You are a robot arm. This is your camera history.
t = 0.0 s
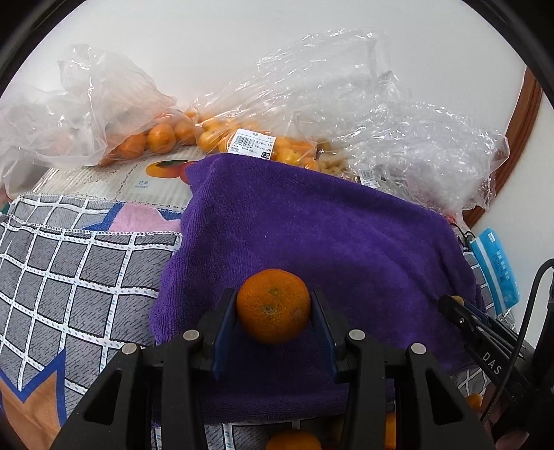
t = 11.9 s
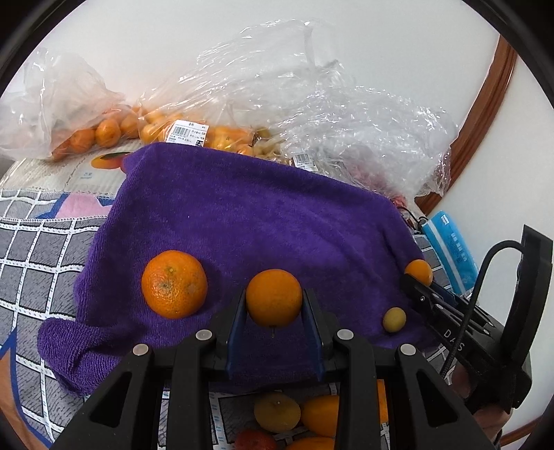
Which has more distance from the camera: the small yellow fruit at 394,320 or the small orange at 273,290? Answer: Comparing the small orange at 273,290 with the small yellow fruit at 394,320, the object at greater depth is the small yellow fruit.
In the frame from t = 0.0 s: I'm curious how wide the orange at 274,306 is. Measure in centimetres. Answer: The orange at 274,306 has a width of 3.9 cm.
